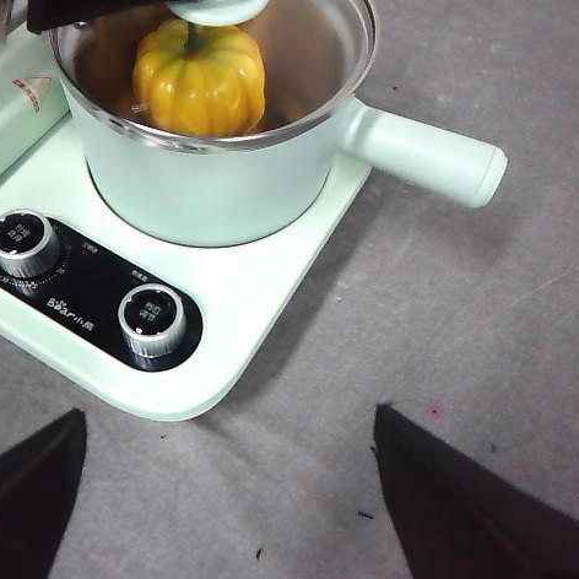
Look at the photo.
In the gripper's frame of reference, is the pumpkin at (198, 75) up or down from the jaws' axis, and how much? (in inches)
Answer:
3 in up
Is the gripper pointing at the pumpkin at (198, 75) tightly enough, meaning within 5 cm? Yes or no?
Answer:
No
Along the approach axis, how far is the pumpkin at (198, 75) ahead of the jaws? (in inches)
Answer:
9 in
